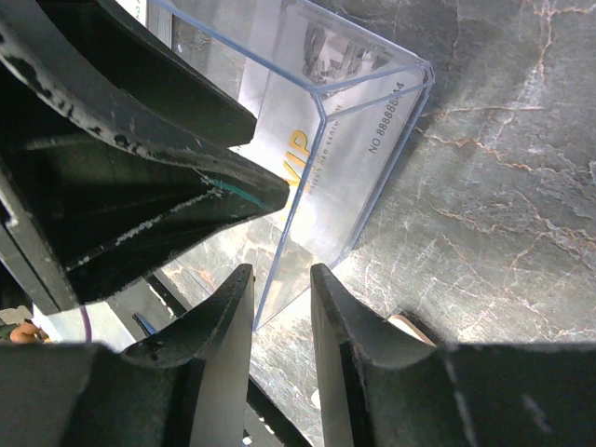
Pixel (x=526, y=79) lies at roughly 0.115m from the camera.
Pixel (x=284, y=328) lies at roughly 0.242m from the camera.
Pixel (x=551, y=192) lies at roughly 0.122m from the camera.
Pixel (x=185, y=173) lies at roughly 0.113m from the camera.
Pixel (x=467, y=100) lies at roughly 0.127m from the camera.
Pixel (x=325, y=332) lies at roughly 0.096m from the camera.
